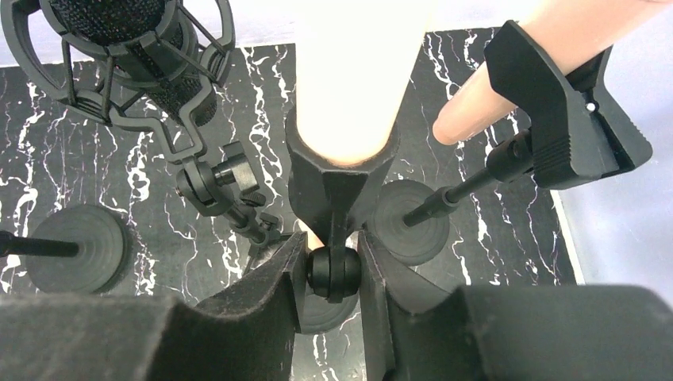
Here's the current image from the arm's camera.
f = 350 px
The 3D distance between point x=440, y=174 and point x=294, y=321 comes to 40 cm.
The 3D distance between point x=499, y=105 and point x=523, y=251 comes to 32 cm.
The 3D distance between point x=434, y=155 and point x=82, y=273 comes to 45 cm.
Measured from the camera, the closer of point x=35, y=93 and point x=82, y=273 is point x=82, y=273.
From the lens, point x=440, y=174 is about 46 cm away.
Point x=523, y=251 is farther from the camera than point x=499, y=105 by 25 cm.
